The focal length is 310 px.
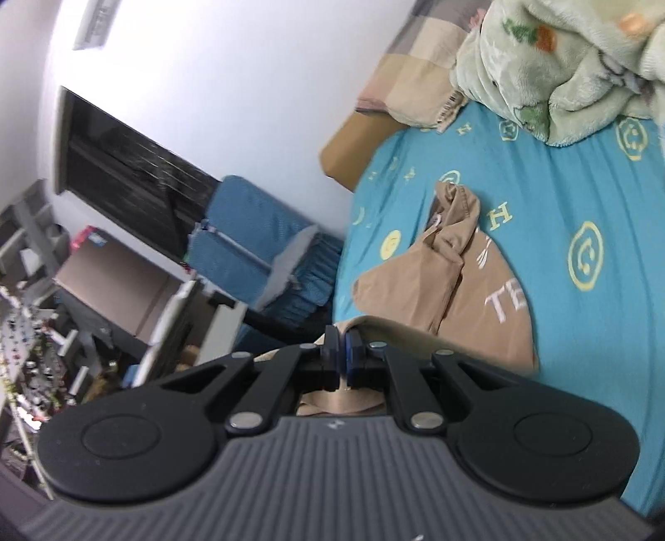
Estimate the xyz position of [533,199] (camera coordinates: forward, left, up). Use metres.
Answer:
(0.393, -0.294, 0.088)

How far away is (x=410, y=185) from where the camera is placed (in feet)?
2.54

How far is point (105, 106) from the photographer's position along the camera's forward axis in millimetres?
1244

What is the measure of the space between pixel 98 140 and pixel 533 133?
7.716 ft

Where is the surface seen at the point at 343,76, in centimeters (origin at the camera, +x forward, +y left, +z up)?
(110.9, -2.3, 73.9)

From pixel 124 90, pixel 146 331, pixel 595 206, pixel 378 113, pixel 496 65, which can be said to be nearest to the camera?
pixel 595 206

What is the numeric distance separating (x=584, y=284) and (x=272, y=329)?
39.68 inches

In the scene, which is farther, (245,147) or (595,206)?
(245,147)

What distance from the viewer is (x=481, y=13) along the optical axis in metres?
0.66

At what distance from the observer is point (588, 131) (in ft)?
1.01

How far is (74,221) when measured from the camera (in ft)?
6.16

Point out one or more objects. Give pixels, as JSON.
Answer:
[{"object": "cluttered shelves", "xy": [29, 333]}]

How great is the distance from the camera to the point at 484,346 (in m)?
0.33

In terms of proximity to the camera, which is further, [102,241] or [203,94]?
[102,241]

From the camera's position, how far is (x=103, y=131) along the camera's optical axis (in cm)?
149.1

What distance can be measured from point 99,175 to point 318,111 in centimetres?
168.5

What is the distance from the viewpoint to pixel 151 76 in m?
1.14

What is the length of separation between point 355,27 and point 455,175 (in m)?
0.83
